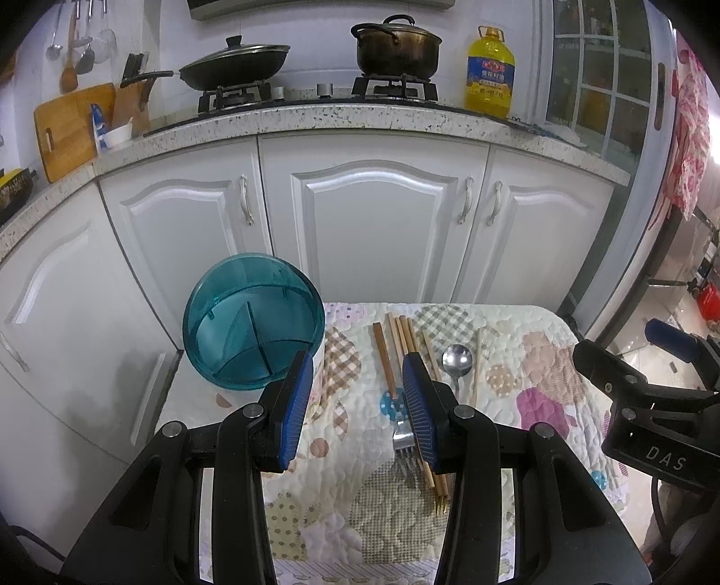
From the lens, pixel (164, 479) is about 46 mm away.
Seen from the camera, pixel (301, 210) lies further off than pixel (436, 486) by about 326 mm.
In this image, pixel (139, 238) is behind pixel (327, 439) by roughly 288 mm.
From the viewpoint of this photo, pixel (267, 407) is 83 mm away.
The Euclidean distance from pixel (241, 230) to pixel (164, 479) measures 577 mm.
